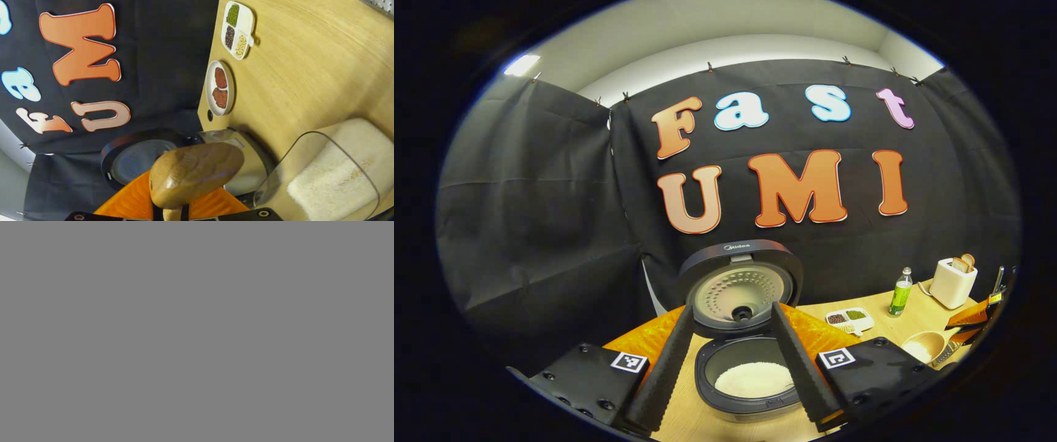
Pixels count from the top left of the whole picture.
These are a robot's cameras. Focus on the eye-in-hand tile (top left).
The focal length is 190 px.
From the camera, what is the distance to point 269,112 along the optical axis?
17.68 inches

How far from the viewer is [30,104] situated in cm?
66.0

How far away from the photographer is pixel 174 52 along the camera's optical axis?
0.721 metres

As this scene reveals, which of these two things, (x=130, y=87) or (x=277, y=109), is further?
(x=130, y=87)

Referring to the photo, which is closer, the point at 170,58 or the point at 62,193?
the point at 170,58

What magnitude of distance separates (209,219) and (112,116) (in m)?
0.928

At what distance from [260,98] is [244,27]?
0.218 metres

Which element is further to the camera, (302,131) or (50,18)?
(50,18)

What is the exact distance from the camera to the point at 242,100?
57.4 centimetres

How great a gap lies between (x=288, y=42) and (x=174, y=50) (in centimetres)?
48.9

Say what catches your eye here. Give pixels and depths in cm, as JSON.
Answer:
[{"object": "brown wooden spoon", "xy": [196, 173], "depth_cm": 9.0}]

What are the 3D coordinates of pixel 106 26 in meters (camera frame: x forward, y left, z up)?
(0.545, 0.312, 0.329)

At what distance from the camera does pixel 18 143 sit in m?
0.750

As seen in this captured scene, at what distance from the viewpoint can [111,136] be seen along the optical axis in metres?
0.969

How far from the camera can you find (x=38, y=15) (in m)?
0.407

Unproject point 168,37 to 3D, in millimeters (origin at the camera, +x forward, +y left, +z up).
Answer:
(656, 103, 312)

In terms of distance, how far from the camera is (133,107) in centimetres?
89.9

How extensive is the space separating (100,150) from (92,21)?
30.80 inches
